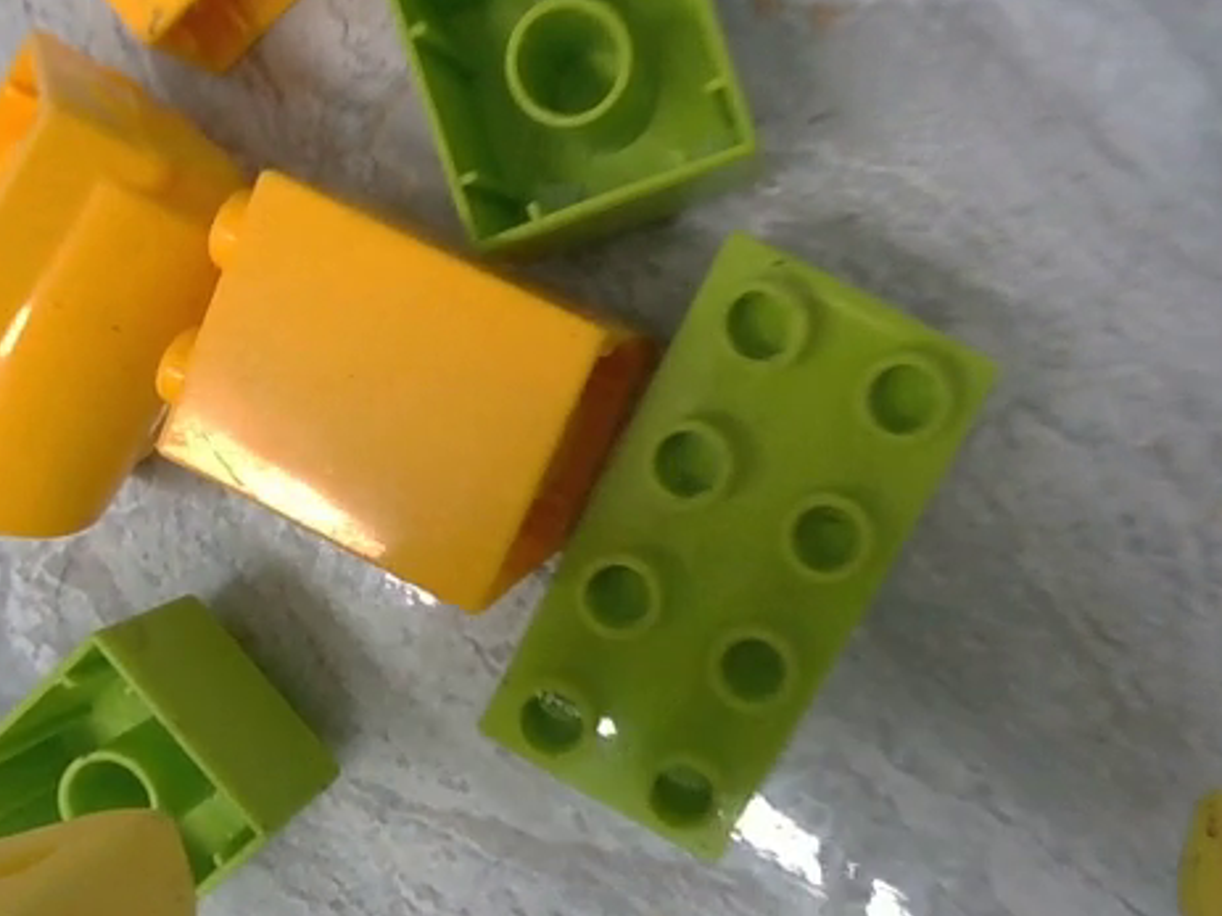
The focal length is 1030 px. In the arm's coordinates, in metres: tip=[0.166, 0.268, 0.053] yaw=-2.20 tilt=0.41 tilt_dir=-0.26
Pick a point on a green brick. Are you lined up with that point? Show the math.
Green brick: pixel (803, 418)
Where the gripper would land: (711, 772)
Offset right in the picture ≈ 0.010 m
Offset up in the picture ≈ 0.038 m
Picture right, in the arm's axes = (cos(yaw), sin(yaw)) = (cos(-2.20), sin(-2.20)) = (-0.589, -0.808)
Picture up, in the arm's axes = (-sin(yaw), cos(yaw)) = (0.808, -0.589)
Move = offset right * picture right + offset up * picture up = 0.010 * (-0.589, -0.808) + 0.038 * (0.808, -0.589) = (0.025, -0.030) m
New position = tip + move = (0.166, 0.268) + (0.025, -0.030) = (0.191, 0.238) m
Length of the move = sqrt(0.025^2 + (-0.030)^2) = 0.039 m
Lined up (within 0.02 m)? 0.039 >= 0.02, so no
